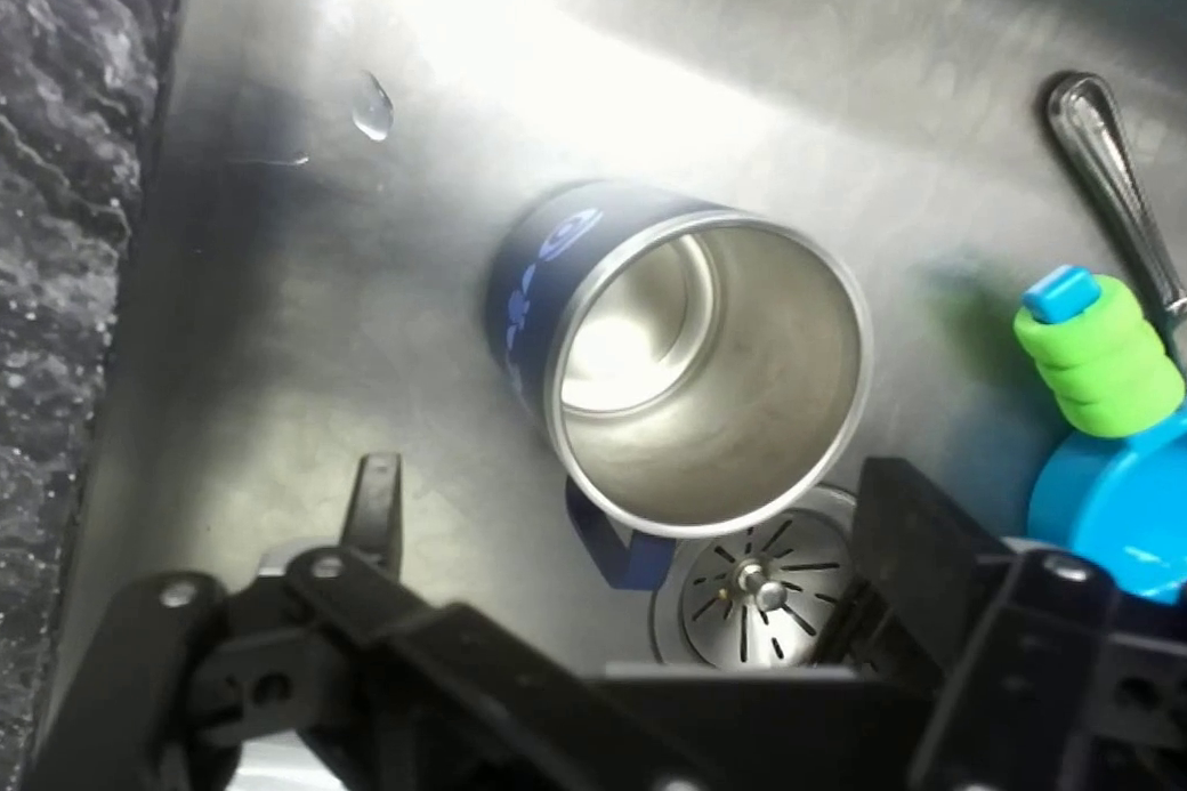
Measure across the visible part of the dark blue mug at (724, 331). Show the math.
Physical size ~ 8.4 cm
Edge pixels: (539, 424), (845, 271)
Size in the image = sqrt((845 - 539)**2 + (424 - 271)**2) = 342 px
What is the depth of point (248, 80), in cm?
26.3
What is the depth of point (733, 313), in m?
0.283
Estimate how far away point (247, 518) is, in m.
0.310
